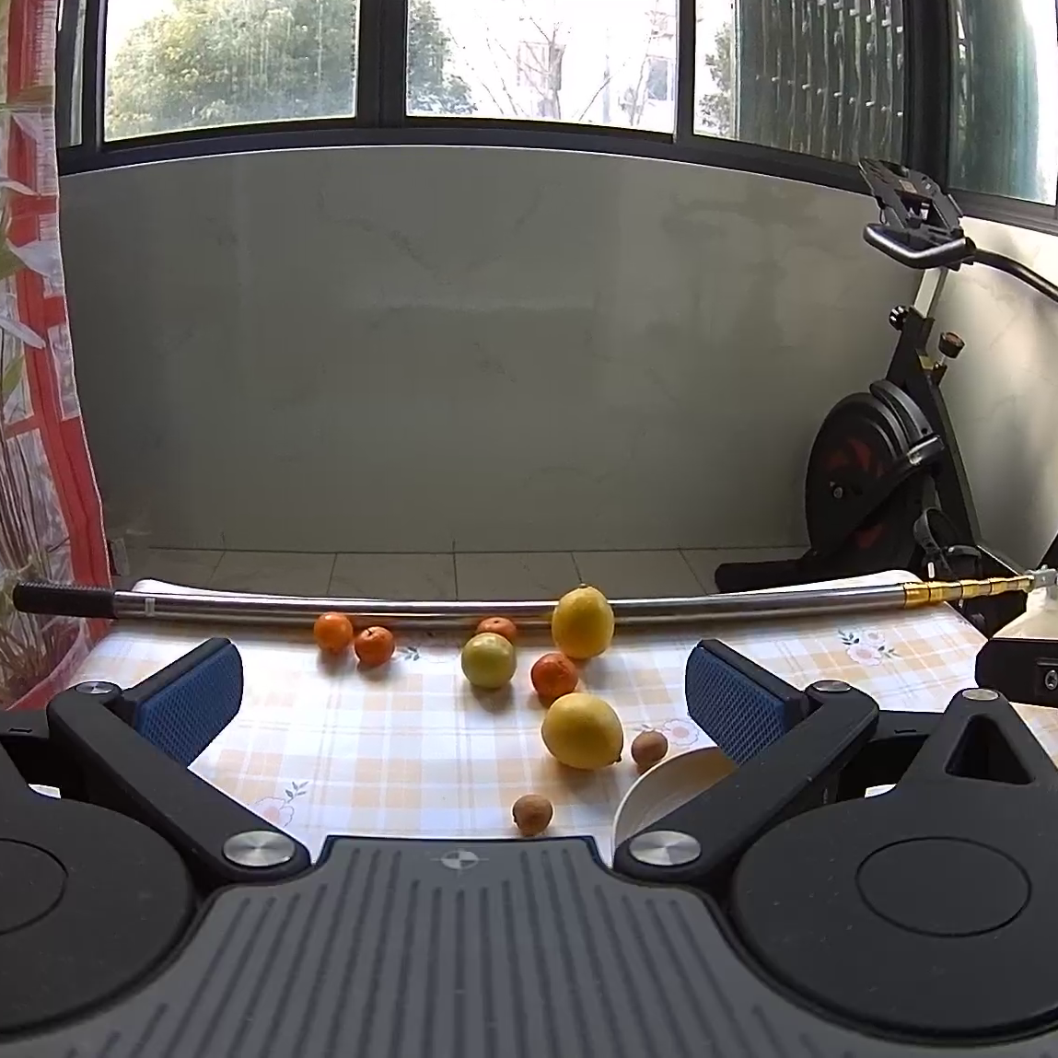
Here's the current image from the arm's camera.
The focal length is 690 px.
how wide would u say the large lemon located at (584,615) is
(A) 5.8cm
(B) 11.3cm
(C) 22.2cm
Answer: A
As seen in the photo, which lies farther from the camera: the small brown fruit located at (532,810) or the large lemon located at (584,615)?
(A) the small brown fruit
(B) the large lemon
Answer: B
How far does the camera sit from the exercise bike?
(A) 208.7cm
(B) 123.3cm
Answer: B
